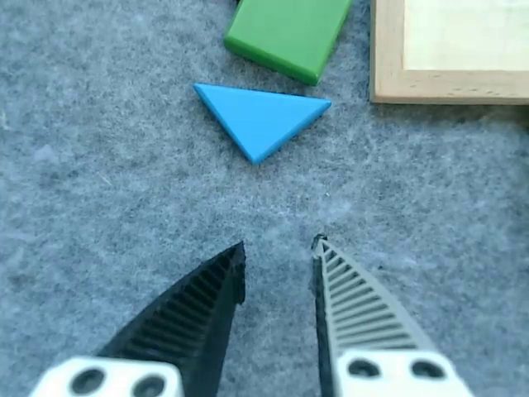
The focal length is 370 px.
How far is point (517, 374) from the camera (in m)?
0.124
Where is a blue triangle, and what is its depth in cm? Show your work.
Position in the image: (260, 116)
Endpoints: (253, 163), (262, 91)
Size in the image = sqrt((262 - 253)^2 + (163 - 91)^2) = 73 px
Actual size ≈ 2.4 cm
Distance = focal length * actual size / size in the image = 370 * 2.4 / 73 = 12.2 cm
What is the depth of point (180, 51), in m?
0.131
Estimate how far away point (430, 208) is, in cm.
12.8
